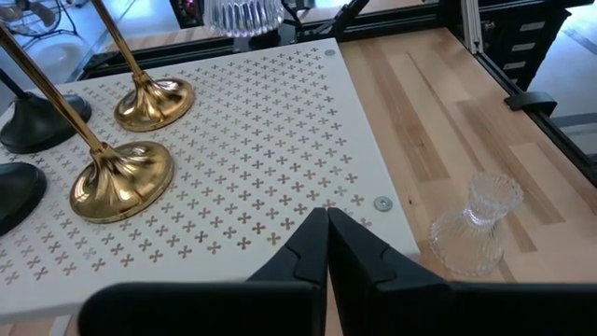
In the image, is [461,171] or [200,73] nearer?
[200,73]

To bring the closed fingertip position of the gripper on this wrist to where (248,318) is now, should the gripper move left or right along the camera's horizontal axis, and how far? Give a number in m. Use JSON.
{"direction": "left", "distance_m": 0.016}

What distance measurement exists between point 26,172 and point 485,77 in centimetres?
62.2

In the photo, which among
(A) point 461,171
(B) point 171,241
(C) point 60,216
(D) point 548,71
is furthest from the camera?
(D) point 548,71

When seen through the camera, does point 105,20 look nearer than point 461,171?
Yes

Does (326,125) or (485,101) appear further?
(485,101)

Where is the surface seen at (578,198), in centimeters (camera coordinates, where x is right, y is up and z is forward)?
(31.8, -3.0, 34.2)

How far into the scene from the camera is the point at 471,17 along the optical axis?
57.1 centimetres

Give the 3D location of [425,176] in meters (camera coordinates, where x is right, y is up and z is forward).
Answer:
(0.162, -0.006, 0.390)

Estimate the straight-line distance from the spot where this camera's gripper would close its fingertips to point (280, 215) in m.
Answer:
0.070

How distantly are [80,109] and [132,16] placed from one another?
392.9cm

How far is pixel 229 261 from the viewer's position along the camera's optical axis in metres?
0.161

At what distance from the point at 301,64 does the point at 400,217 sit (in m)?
0.182

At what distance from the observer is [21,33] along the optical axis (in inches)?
133.11

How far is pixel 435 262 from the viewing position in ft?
1.029

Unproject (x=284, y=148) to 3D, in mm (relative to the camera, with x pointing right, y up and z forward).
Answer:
(-12, 16, 213)

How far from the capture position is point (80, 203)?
0.627 feet

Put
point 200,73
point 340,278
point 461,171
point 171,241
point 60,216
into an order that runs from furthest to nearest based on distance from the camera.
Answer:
point 461,171
point 200,73
point 60,216
point 171,241
point 340,278

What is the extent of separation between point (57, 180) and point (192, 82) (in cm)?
13.7

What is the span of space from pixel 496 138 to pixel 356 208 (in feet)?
1.154

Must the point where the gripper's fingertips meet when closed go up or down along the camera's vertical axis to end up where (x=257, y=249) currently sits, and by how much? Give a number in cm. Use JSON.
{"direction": "down", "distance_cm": 2.3}

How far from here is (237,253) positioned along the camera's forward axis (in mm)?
163

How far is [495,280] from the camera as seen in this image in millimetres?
294

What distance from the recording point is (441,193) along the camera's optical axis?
1.213ft

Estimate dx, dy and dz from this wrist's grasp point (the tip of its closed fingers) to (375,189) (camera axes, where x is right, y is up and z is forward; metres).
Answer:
(0.034, 0.009, 0.070)

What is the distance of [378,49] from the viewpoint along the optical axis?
0.624 m

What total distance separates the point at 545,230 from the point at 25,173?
47.8 cm
